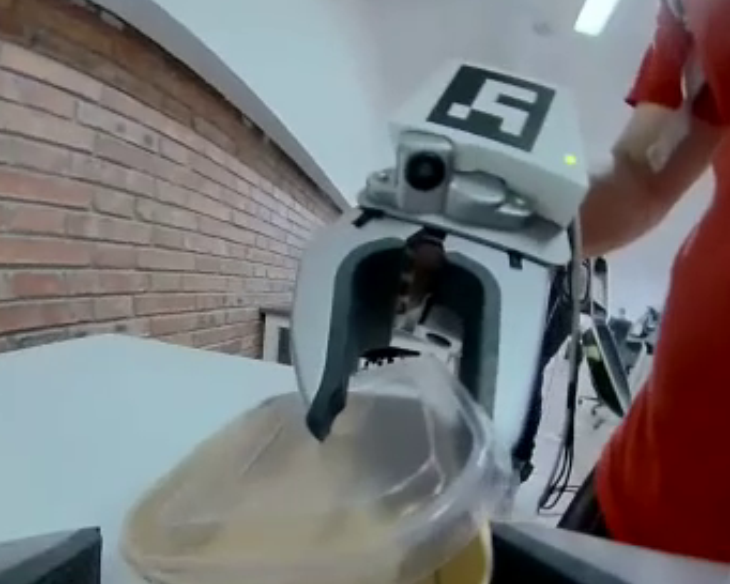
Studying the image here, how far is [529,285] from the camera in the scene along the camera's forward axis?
0.155 meters

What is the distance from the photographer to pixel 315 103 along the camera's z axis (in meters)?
1.423

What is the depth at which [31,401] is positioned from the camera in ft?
0.663

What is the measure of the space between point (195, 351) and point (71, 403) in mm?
251

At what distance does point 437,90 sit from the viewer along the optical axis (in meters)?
0.180

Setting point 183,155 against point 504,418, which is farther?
point 183,155

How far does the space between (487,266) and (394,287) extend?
49mm

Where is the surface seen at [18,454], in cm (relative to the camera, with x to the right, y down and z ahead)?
(-24.2, 10.1, 12.7)

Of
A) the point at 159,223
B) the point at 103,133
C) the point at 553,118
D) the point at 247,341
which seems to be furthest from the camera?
the point at 247,341

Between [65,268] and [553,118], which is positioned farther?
[65,268]

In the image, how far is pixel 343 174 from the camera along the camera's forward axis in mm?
1975

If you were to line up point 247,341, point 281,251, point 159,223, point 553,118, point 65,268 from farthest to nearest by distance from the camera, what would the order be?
point 281,251 → point 247,341 → point 159,223 → point 65,268 → point 553,118

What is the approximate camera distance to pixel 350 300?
150 millimetres

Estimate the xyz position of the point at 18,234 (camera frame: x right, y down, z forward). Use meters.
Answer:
(-0.580, -0.145, 0.380)

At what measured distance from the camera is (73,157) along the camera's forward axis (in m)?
0.487

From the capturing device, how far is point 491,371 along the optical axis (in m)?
0.133

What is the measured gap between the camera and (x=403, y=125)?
168mm

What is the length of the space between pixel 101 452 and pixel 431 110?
310 millimetres

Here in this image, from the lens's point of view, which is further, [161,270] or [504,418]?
[161,270]

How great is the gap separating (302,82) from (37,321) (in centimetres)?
128.2

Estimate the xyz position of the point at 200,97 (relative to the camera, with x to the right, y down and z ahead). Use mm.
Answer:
(-452, -607, 859)

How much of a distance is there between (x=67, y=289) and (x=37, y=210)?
16.7 cm

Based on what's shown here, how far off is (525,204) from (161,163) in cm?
87.3
